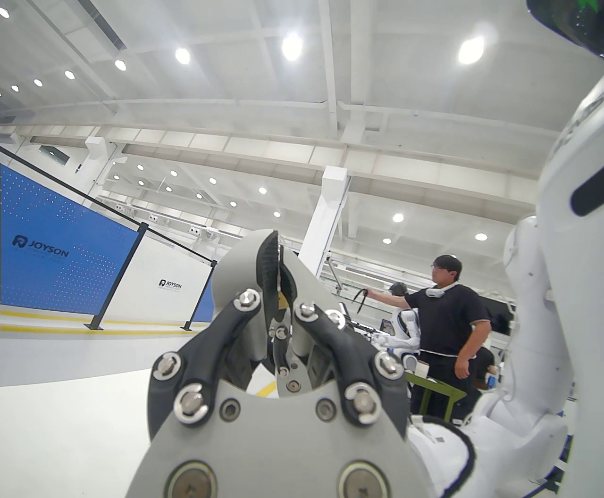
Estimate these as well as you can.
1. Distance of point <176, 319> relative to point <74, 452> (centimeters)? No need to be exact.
Just about 332 cm.
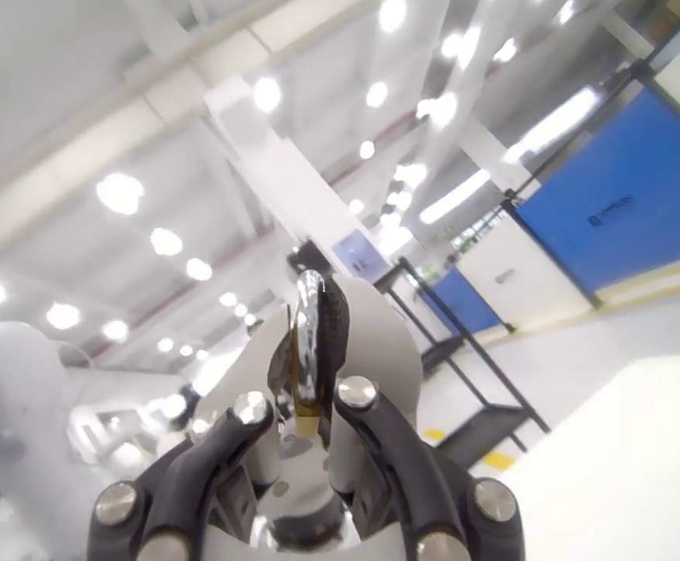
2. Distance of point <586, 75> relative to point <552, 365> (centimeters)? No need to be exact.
Just about 506 cm.
